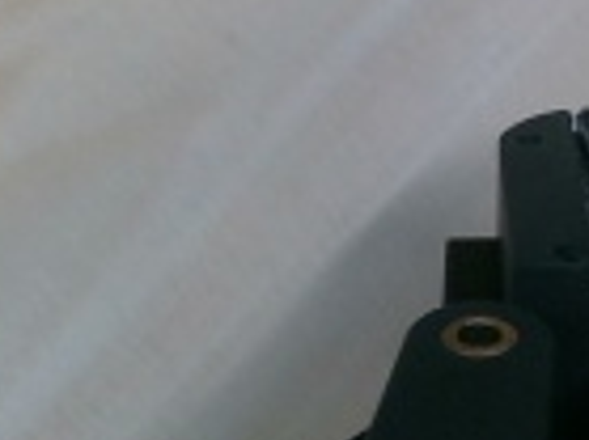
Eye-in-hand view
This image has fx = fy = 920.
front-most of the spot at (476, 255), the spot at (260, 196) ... The spot at (476, 255).
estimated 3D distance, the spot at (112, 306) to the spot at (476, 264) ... 5.3 cm.
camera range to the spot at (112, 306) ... 12.4 cm.
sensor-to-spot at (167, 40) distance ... 13.5 cm.
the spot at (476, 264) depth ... 8.8 cm.
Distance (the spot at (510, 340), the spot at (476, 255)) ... 2.0 cm.
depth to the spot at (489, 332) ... 7.2 cm.
